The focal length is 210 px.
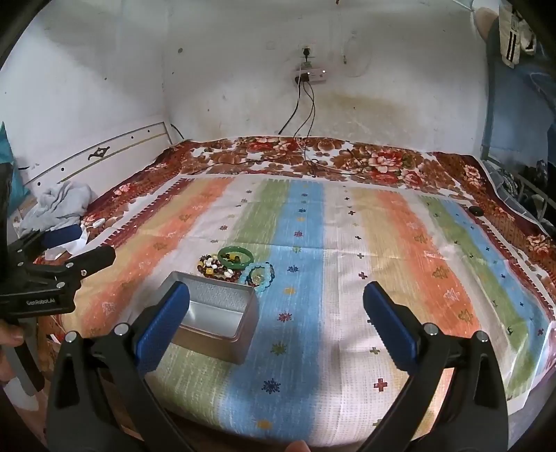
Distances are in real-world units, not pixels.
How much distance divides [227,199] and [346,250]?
0.409m

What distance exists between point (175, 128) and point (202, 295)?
1.360 metres

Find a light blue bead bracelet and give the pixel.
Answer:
[260,275]

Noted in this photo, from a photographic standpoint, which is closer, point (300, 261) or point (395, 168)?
point (300, 261)

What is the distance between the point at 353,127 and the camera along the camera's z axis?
1043 millimetres

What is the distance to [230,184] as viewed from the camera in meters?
0.776

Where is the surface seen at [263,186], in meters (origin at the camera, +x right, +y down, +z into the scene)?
(-0.053, -0.136, 0.757)

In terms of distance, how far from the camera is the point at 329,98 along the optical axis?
99.0 cm

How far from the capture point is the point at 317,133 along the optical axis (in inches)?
43.76

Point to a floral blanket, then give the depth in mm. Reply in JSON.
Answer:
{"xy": [278, 153], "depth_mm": 1056}

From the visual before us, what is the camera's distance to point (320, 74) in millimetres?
904

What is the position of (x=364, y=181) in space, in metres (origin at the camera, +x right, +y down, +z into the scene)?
(0.352, -0.178, 0.810)

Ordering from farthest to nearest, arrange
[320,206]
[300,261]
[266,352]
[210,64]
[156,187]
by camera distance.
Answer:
[210,64] > [156,187] > [320,206] > [300,261] > [266,352]

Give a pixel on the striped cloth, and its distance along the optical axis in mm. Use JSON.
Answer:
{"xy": [382, 243], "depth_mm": 466}

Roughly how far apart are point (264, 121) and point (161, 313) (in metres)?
1.243

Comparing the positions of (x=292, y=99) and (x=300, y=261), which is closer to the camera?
(x=300, y=261)

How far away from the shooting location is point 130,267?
0.392 meters

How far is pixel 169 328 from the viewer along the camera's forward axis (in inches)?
3.18

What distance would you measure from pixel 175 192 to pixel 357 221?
64.9cm

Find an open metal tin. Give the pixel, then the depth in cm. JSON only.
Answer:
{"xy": [250, 313], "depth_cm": 26.5}

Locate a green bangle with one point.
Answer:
(236, 259)

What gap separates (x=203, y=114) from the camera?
118.3 cm
